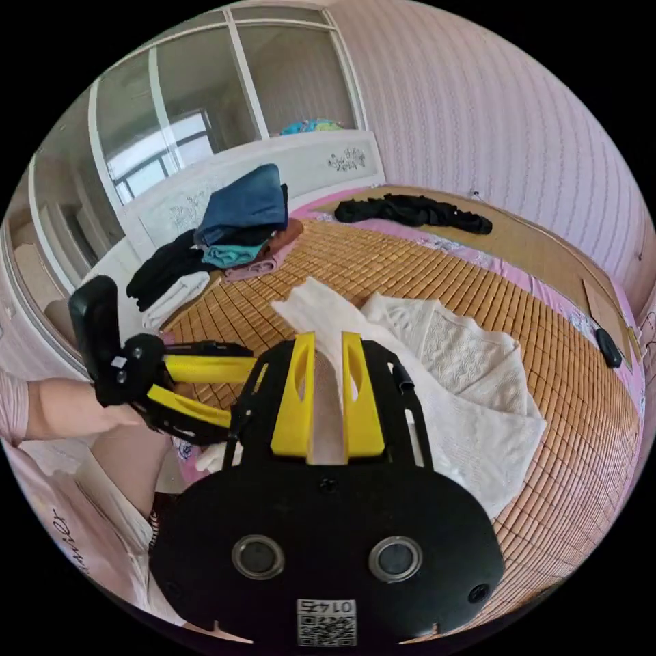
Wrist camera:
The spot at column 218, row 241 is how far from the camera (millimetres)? Around 486 mm.
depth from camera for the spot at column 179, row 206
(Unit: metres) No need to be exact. Around 0.62 m.
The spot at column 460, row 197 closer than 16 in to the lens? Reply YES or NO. NO.
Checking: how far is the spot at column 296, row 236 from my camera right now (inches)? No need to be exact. Around 26 in.
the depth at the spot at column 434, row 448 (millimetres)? Around 204 mm.
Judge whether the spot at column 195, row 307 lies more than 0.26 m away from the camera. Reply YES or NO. YES.
